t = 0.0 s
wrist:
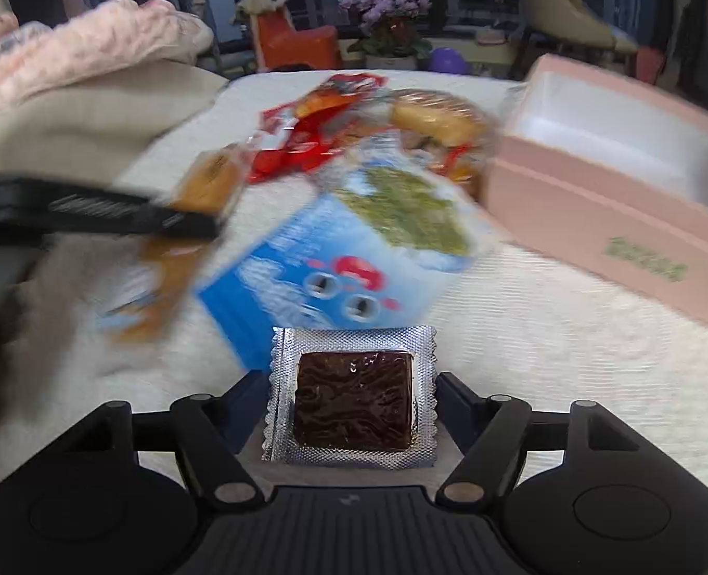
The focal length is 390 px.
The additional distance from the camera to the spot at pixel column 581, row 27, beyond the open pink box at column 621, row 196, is 35 in.
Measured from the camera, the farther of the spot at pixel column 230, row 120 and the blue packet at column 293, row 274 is the spot at pixel column 230, row 120.
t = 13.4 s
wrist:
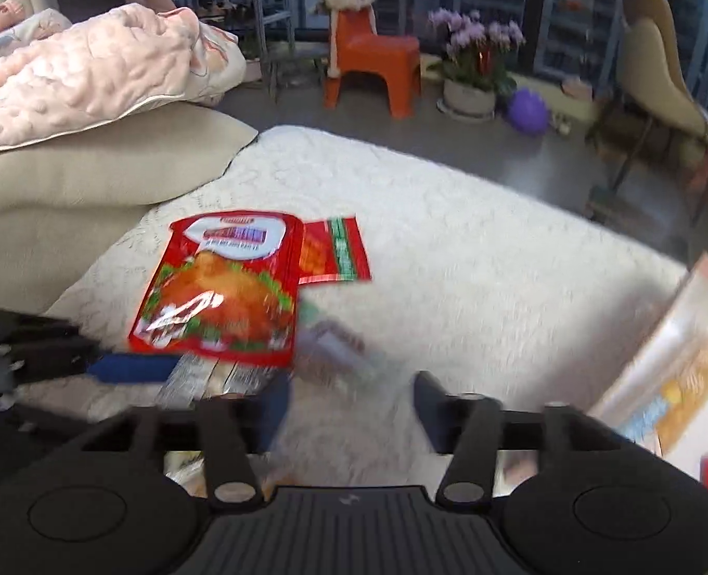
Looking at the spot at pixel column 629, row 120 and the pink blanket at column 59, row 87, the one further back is the spot at pixel column 629, row 120.
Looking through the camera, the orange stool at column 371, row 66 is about 58 in away.
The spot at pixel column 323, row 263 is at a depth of 10 in.
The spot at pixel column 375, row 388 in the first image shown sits 5 in from the camera.
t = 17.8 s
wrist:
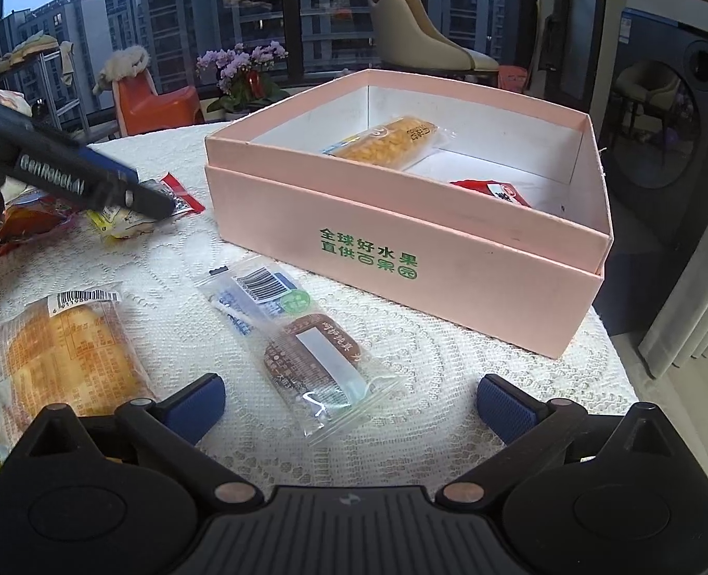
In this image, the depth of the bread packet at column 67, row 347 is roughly 5 in.
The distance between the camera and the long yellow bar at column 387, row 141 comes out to 10 in.
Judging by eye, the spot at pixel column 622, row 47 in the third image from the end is 42 in from the camera.
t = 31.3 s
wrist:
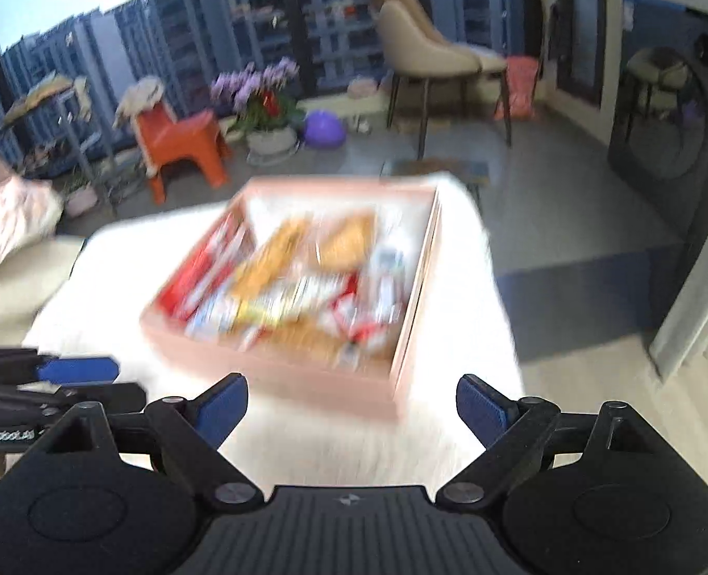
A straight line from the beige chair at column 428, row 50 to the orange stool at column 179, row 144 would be 46 in long.
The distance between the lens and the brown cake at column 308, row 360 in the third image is 6 in.
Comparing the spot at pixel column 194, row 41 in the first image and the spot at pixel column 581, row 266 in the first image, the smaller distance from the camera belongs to the spot at pixel column 581, row 266 in the first image.
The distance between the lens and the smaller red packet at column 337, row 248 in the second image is 10 in.
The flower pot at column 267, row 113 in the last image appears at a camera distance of 68 in.
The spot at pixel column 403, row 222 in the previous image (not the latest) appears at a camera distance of 6 in.
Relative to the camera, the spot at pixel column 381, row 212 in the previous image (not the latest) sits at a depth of 6 in.
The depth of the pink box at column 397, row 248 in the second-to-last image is 6 in.
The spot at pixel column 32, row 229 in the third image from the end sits 9 in from the camera.
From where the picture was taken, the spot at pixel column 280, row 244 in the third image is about 7 in away.
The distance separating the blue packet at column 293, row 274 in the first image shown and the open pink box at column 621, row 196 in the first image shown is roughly 7 in.
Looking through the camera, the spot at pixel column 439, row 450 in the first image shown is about 5 in away.
